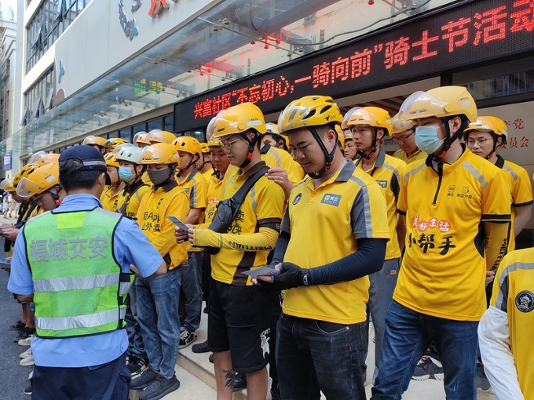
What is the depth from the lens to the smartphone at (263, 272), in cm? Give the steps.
Edge pixels: (244, 274), (278, 269)
Physical size across the view: about 13.0 cm
Apparent size = sqrt((278 - 244)^2 + (274 - 269)^2) = 34 px
Focal length: about 390 px
Depth = focal length * physical size / apparent size = 390 * 13.0 / 34 = 149.1 cm
